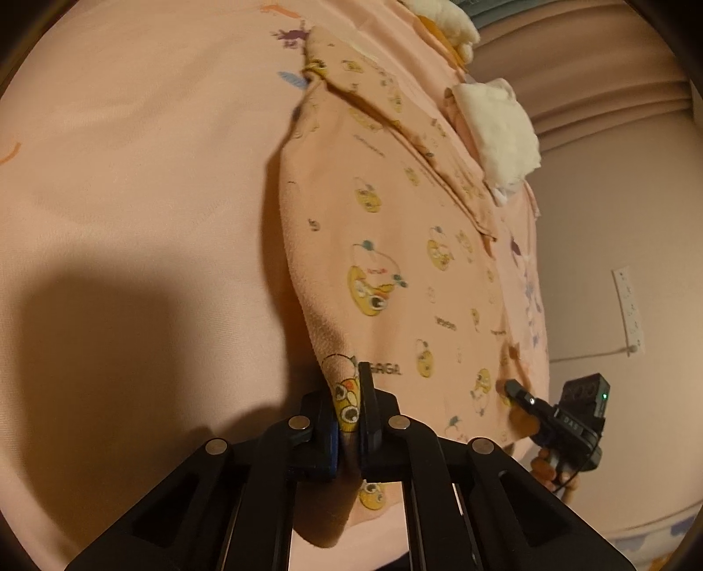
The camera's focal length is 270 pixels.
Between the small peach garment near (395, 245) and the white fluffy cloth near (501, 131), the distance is 0.531 m.
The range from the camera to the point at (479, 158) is 0.493 m.
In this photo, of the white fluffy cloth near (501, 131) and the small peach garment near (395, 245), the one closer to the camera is the small peach garment.
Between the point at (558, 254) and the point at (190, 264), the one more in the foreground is the point at (190, 264).
